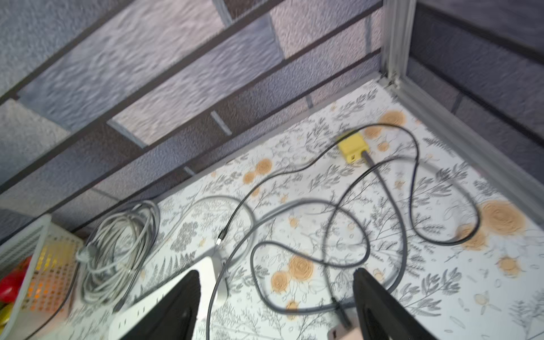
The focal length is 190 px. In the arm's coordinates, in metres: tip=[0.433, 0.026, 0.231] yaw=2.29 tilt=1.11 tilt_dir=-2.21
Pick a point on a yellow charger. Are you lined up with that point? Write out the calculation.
Yellow charger: pixel (352, 146)
Spot straight below the gripper: (337, 300)
Error right in the image ≈ 0.065 m
Error up in the image ≈ 0.211 m
Image right, in the arm's axes = (cos(yaw), sin(yaw)) = (cos(2.29), sin(2.29)) = (-0.659, 0.752)
Image up, in the arm's axes = (-sin(yaw), cos(yaw)) = (-0.752, -0.659)
Move = error right × image right + error up × image up = 0.065 × (-0.659, 0.752) + 0.211 × (-0.752, -0.659) = (-0.202, -0.090) m
Goal = tip + move = (0.433, 0.026) + (-0.202, -0.090) = (0.231, -0.064) m
Length of the move = √((-0.202)² + (-0.090)²) = 0.221 m
Lined up (within 0.02 m)? 0.221 ≥ 0.02, so no
